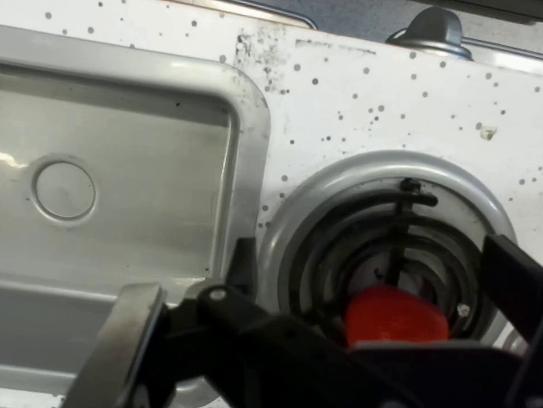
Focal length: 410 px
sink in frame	Yes.
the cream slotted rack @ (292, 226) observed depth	No cream slotted rack visible.
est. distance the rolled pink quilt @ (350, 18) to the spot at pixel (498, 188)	Rolled pink quilt not visible.
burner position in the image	(400, 162)
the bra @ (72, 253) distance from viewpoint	No bra visible.
